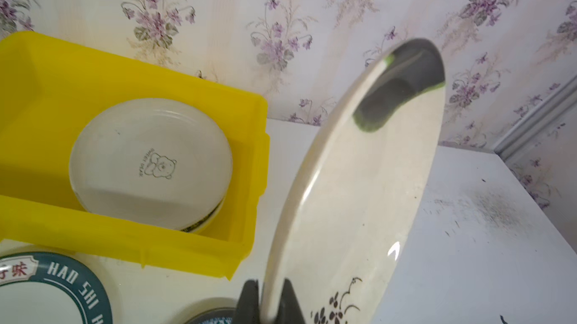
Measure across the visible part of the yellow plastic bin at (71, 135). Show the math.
Physical size ≈ 25.2 cm
Edges: (49, 245), (90, 48)
Apparent size = √((90 − 49)² + (245 − 48)²) = 201 px
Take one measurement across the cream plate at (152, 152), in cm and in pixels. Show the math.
Physical size ≈ 19.7 cm
Edges: (75, 144), (230, 177)
Apparent size = √((230 − 75)² + (177 − 144)²) = 158 px
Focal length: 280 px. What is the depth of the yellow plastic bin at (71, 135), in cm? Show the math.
Distance = focal length × physical size ÷ apparent size = 280 × 25.2 ÷ 201 = 35.1 cm
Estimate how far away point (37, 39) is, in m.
0.40
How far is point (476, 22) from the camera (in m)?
0.53
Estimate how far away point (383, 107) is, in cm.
12.6
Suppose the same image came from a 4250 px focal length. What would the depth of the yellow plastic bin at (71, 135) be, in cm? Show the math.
Distance = focal length × physical size ÷ apparent size = 4250 × 25.2 ÷ 201 = 532.8 cm
